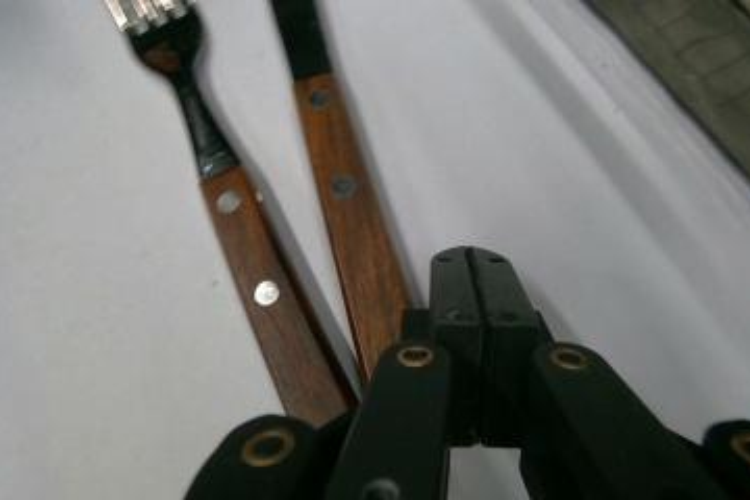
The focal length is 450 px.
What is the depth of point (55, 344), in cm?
11.5
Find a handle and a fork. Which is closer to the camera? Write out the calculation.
Handle: at (315, 390), depth ≈ 9.0 cm
Fork: at (161, 26), depth ≈ 13.9 cm
Depths: 9.0 < 13.9
Answer: handle
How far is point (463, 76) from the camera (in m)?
0.133
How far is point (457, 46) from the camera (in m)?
0.136
